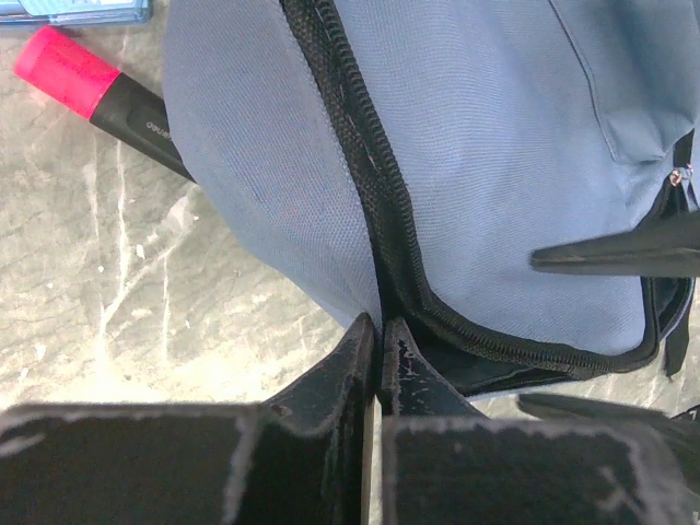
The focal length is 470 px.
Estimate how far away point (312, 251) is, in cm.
13.0
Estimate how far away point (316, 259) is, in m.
0.131
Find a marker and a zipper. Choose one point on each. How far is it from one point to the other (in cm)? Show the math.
Marker: at (103, 95), depth ≈ 20.9 cm
Zipper: at (438, 325), depth ≈ 14.8 cm
Difference across the image ≈ 17.3 cm
Depth difference = 20.9 − 14.8 = 6.1 cm
Straight-line distance = √(difference across the image² + depth difference²) = √(17.3² + 6.1²) = 18.3 cm
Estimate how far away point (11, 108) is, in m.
0.211
